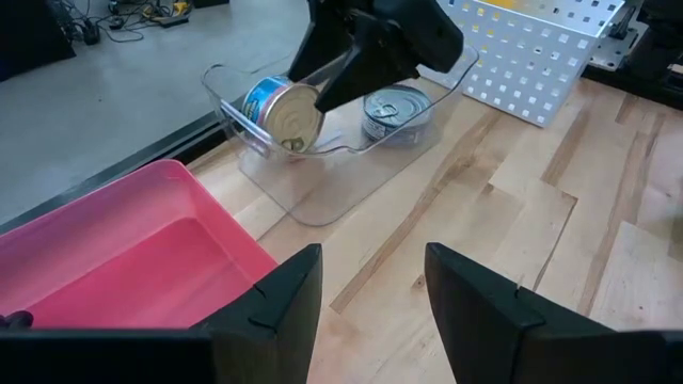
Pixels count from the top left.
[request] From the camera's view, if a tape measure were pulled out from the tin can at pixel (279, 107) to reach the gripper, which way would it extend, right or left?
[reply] right
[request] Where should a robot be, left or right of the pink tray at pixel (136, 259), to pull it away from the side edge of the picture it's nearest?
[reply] right
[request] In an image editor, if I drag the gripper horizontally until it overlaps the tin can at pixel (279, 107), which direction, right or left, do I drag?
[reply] left
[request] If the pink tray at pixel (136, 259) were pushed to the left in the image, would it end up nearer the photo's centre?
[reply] no
